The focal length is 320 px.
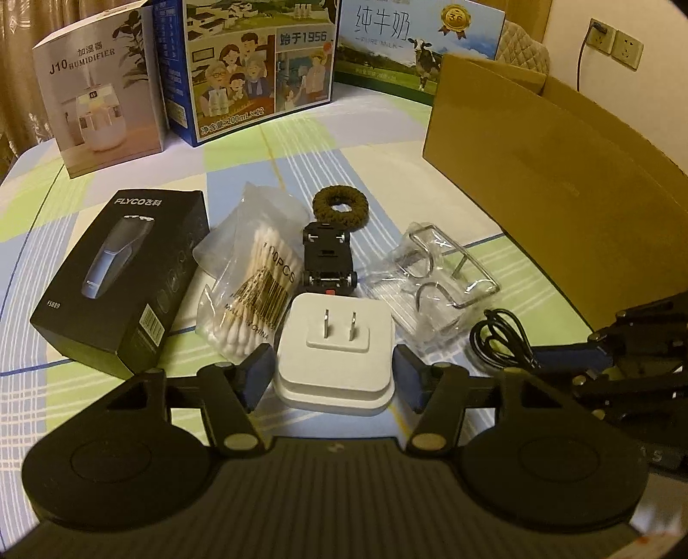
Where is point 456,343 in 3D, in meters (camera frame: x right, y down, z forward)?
(0.077, 0.045, 0.193)

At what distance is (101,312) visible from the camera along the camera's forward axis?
13.6 centimetres

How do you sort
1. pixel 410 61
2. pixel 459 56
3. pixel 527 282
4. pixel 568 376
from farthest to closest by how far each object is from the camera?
pixel 410 61
pixel 459 56
pixel 527 282
pixel 568 376

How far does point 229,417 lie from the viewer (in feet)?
0.229

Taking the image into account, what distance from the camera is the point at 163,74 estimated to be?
0.289 meters

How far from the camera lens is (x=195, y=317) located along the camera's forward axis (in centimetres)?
19.1

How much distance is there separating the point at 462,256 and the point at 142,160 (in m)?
0.345

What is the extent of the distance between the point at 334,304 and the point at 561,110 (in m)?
0.211

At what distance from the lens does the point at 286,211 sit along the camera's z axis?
21.7 cm

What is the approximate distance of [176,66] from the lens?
25.6 cm

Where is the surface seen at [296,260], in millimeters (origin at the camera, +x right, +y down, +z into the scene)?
(-24, -7, 194)

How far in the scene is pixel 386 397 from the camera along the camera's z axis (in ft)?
0.502

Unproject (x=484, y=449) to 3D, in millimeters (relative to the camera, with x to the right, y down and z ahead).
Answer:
(30, 36, 54)

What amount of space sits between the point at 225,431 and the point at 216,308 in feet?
0.336

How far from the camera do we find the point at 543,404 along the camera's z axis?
7.1 centimetres

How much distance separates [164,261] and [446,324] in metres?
0.168

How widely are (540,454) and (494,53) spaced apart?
51.5 centimetres

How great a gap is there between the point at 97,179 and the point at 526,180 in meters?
0.434

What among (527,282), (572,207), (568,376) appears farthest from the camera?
(527,282)

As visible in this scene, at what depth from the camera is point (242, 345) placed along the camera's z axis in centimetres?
15.5

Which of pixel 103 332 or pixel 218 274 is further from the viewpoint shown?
pixel 218 274

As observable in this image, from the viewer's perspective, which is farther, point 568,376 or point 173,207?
point 173,207

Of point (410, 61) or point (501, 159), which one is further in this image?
point (410, 61)
